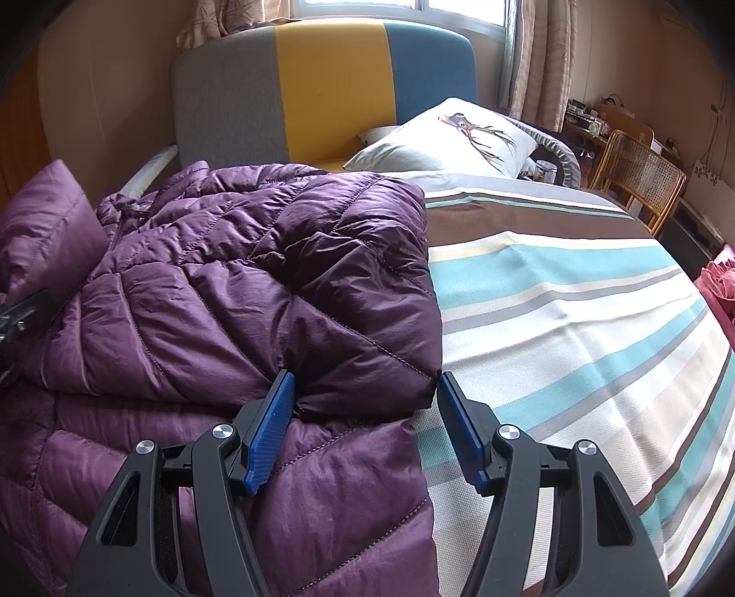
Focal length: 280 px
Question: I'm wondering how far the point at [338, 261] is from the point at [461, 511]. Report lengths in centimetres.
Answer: Approximately 12.2 centimetres.

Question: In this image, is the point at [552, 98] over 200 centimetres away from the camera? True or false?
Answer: False.

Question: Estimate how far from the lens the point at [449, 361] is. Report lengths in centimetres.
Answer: Approximately 13.8 centimetres.

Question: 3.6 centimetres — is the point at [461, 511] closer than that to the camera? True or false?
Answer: False.

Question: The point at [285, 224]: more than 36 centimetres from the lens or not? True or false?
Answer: False.

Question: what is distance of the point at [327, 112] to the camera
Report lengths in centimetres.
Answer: Approximately 74.7 centimetres.

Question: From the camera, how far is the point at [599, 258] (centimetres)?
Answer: Approximately 20.2 centimetres.

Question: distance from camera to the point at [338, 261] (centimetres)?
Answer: Approximately 12.6 centimetres.

